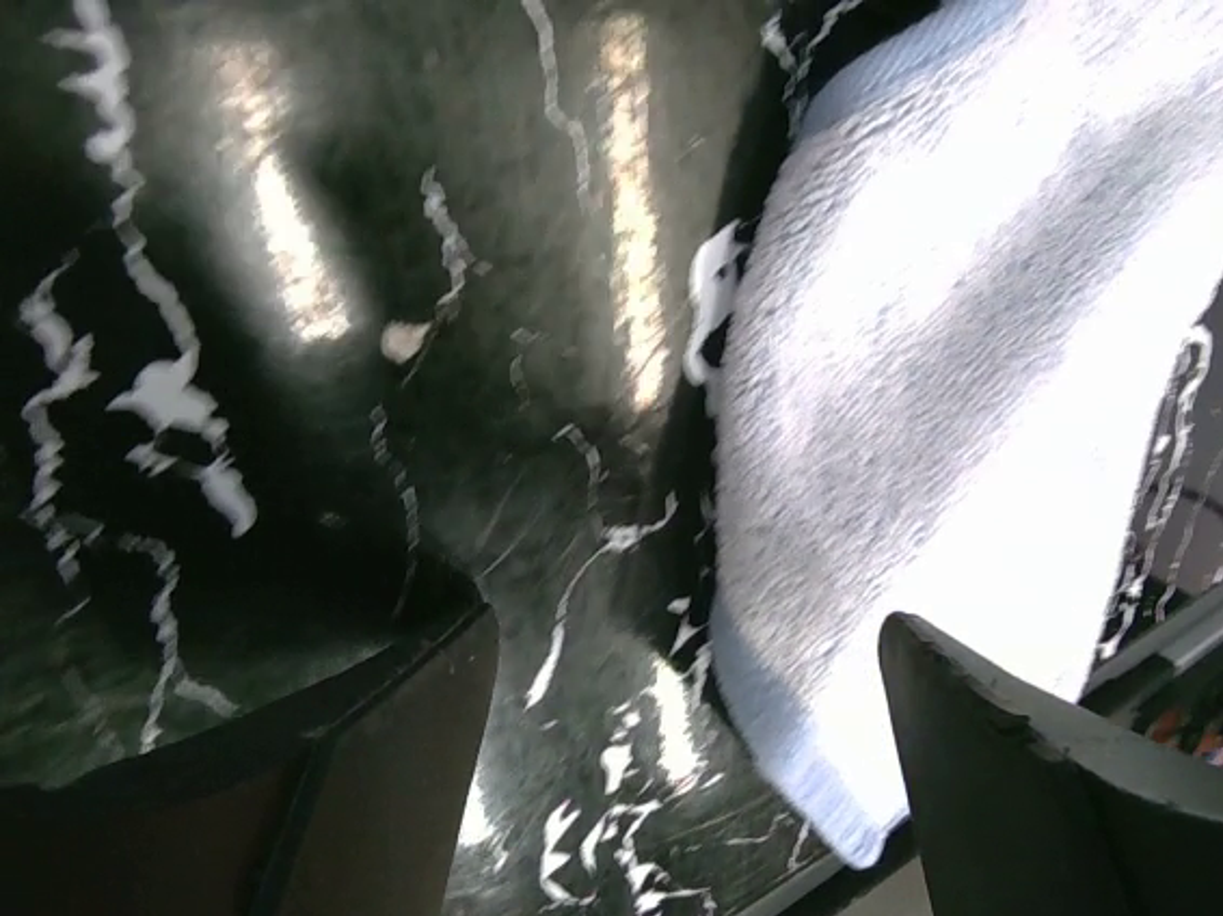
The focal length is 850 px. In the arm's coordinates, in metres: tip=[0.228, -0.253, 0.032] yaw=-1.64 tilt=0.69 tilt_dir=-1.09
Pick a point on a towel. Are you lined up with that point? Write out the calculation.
Towel: at (1016, 199)
Going straight down, the gripper lands at: (614, 574)
Offset right in the picture ≈ 0.079 m
Offset up in the picture ≈ 0.067 m
Picture right, in the arm's axes = (cos(yaw), sin(yaw)) = (cos(-1.64), sin(-1.64)) = (-0.069, -0.998)
Picture up, in the arm's axes = (-sin(yaw), cos(yaw)) = (0.998, -0.069)
Move = offset right × picture right + offset up × picture up = 0.079 × (-0.069, -0.998) + 0.067 × (0.998, -0.069) = (0.061, -0.083) m
Target = tip + move = (0.228, -0.253) + (0.061, -0.083) = (0.289, -0.336) m
Length of the move = √(0.061² + (-0.083)²) = 0.103 m
Lined up (within 0.02 m)? 0.103 ≥ 0.02, so no
